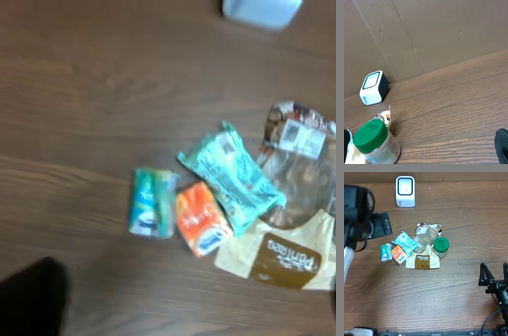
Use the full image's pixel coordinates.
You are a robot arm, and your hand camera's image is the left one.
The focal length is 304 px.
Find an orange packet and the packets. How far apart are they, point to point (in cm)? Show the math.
Orange packet: at (201, 216), depth ≈ 35.1 cm
Packets: at (225, 177), depth ≈ 36.1 cm
Gap in the image plane ≈ 5.3 cm
Depth gap = 36.1 − 35.1 = 1.0 cm
Total distance = √(gap in the image plane² + depth gap²) = √(5.3² + 1.0²) = 5.4 cm
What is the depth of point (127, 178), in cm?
37.0
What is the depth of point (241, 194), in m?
0.353
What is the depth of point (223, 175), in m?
0.361
